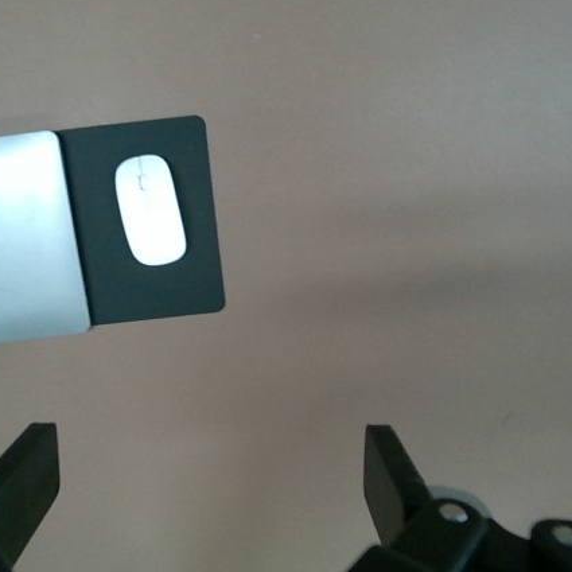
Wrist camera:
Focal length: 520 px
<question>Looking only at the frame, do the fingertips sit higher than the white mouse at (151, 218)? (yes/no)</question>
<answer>No</answer>
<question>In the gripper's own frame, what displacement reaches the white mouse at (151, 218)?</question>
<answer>8.5 cm left, 6.6 cm up and 37.8 cm forward</answer>
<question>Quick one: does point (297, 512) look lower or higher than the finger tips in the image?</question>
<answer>Lower</answer>
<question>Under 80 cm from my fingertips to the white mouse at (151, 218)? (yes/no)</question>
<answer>Yes</answer>
